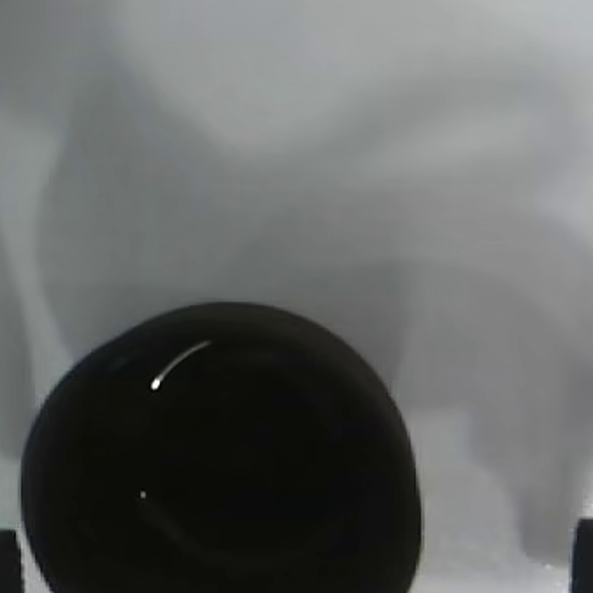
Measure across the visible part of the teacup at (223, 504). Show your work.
Physical span ≈ 6.2 cm
Edge pixels: (52, 590), (400, 416)
Span in the image = √((400 − 52)² + (590 − 416)²) = 389 px
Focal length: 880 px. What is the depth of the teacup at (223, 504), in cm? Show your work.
Depth = focal length × physical span ÷ span in the image = 880 × 6.2 ÷ 389 = 14.0 cm
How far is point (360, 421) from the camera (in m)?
0.14
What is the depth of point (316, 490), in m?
0.14
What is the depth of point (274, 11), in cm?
13.2
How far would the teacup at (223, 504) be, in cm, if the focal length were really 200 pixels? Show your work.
Depth = focal length × physical span ÷ span in the image = 200 × 6.2 ÷ 389 = 3.2 cm
